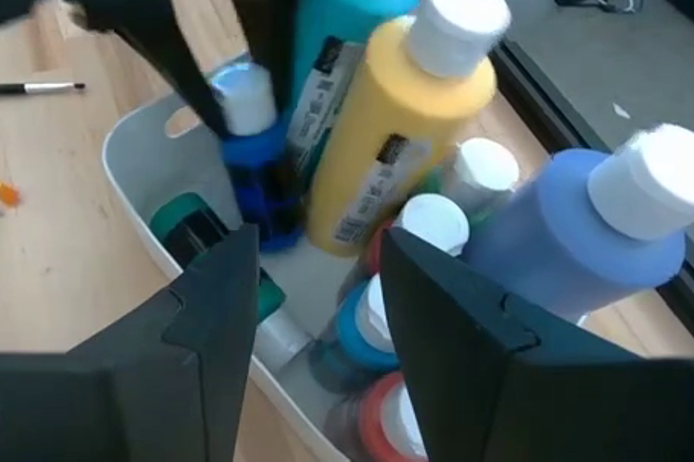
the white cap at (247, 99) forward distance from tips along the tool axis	12.3 cm
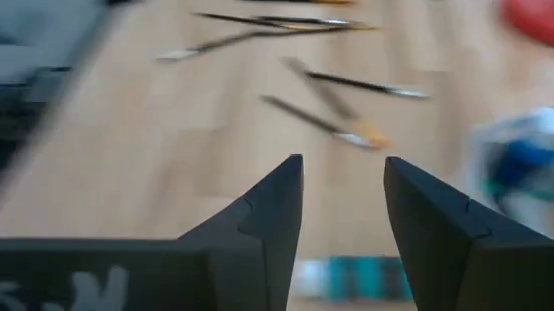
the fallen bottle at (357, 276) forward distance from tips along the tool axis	9.2 cm
